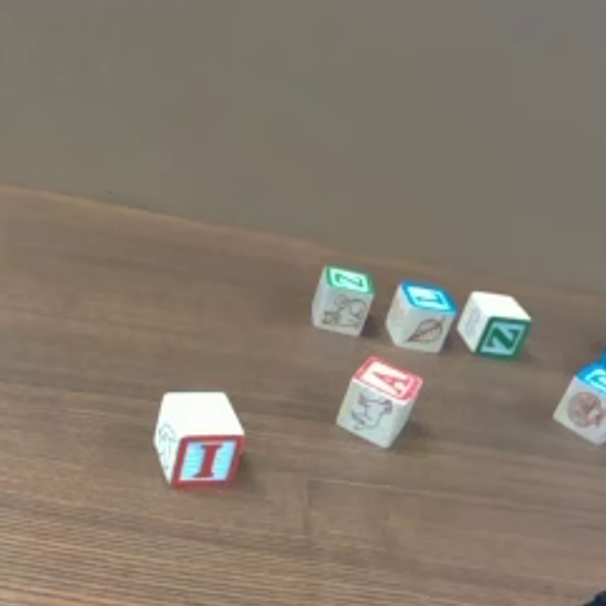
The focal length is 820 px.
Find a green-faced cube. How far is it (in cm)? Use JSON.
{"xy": [494, 328], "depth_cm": 51.3}
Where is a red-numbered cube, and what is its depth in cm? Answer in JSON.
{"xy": [197, 428], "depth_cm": 35.1}
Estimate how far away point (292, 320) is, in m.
0.511
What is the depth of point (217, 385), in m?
0.434
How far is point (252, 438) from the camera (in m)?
0.401
